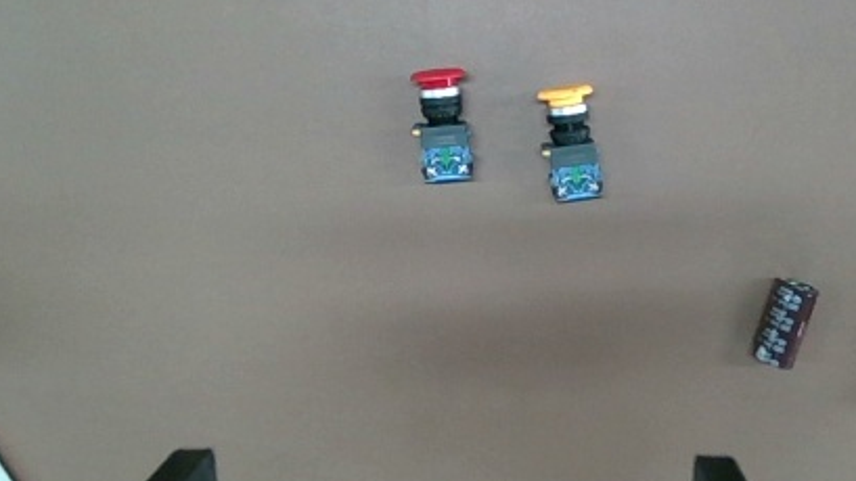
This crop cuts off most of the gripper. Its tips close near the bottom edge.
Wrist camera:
Are you pointing at the red-capped button closely enough that the miss is under 40 mm? (Y/N)
N
how far ahead along the gripper direction is the red-capped button
(in mm) Just the number.
404
